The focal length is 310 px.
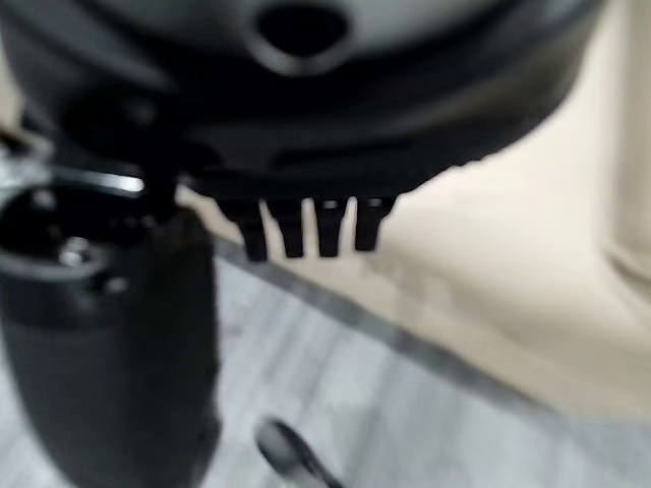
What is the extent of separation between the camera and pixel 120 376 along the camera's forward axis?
0.087 meters

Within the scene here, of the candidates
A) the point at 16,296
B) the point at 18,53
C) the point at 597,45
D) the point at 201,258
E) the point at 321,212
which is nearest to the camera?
the point at 18,53

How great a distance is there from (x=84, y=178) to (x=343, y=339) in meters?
0.658

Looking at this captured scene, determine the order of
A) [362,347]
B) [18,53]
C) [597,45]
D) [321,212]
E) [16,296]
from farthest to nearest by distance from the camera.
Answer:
[362,347]
[597,45]
[321,212]
[16,296]
[18,53]

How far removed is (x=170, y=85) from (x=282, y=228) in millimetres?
83

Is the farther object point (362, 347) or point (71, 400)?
point (362, 347)

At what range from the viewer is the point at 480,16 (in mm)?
40

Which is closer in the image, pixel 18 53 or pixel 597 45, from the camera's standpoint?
pixel 18 53

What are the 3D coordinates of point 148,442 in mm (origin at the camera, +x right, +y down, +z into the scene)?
(-66, 71, 114)

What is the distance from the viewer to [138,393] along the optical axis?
0.098m

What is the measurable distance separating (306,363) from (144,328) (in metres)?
0.627

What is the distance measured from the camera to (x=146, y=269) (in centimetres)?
7.2

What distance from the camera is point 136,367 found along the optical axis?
0.085 metres

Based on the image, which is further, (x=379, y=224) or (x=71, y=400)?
(x=379, y=224)

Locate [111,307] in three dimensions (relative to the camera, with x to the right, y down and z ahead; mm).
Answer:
(-49, 12, 71)

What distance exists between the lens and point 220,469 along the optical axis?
603 millimetres

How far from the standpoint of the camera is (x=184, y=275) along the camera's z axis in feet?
0.267

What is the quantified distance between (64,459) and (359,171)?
138mm

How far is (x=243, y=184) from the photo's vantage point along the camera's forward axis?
6.8 centimetres

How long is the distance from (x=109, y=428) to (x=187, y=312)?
0.057m

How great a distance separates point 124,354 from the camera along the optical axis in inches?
3.13

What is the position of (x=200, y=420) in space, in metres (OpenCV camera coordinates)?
(-0.053, 0.071, 0.130)
